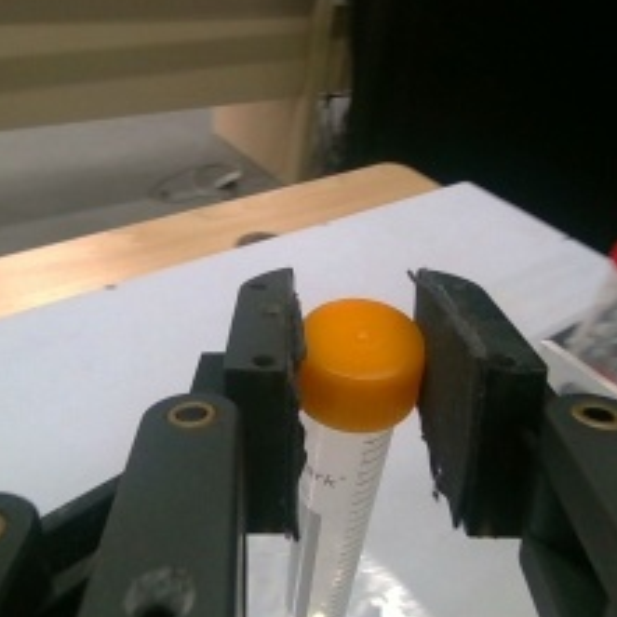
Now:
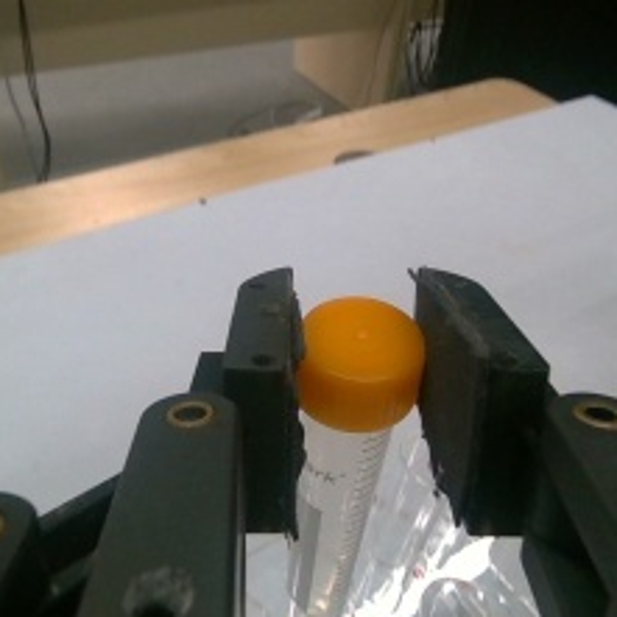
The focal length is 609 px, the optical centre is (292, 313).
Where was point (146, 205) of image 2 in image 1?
[58, 288]
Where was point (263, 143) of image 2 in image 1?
[172, 226]
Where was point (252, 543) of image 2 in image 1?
hidden
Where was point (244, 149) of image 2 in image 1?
[153, 231]
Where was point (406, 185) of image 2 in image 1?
[300, 268]
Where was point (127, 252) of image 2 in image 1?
[37, 338]
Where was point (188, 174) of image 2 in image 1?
[99, 257]
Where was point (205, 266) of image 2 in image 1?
[111, 350]
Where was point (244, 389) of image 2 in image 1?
on the gripper
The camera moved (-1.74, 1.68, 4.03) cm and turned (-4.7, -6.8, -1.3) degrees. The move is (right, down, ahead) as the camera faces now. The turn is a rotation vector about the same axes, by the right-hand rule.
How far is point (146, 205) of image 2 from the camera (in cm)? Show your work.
In image 1: (58, 288)
Lens distortion: small
Without the rotation = (58, 288) rotated by (4.7, 6.8, 1.3) degrees = (138, 235)
Disparity in y = 235 - 205 = 30 px
Pixels from centre = 235 - 313 = -78 px
Depth = (focal length × move down - pixels from centre × move ahead) / disparity = (609 × 1.68 - (-78) × 4.03) / 30 = (1023.12 - (-314.34)) / 30 = 1337.46 / 30 = 44.6 cm
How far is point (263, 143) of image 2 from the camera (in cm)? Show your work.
In image 1: (172, 226)
Lens distortion: small
Without the rotation = (172, 226) rotated by (4.7, 6.8, 1.3) degrees = (247, 174)
Disparity in y = 174 - 143 = 31 px
Pixels from centre = 174 - 313 = -139 px
Depth = (focal length × move down - pixels from centre × move ahead) / disparity = (609 × 1.68 - (-139) × 4.03) / 31 = (1023.12 - (-560.17)) / 31 = 1583.29 / 31 = 51.1 cm
